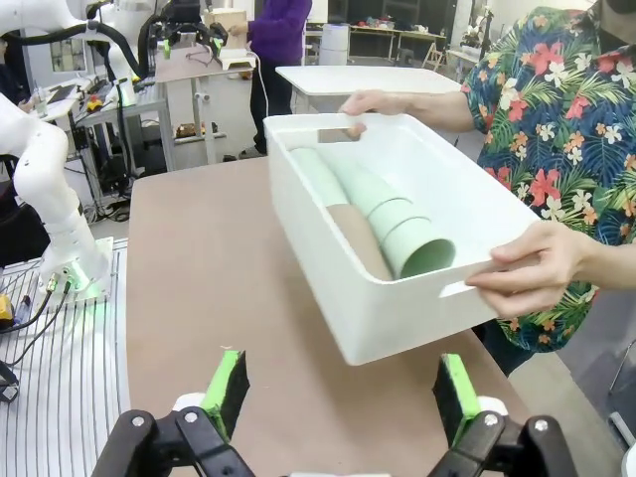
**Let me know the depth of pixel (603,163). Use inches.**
Around 15.1 in.

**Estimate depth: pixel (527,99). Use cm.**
49.1 cm, roughly.

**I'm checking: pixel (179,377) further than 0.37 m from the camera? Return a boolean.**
true

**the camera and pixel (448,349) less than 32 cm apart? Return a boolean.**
false

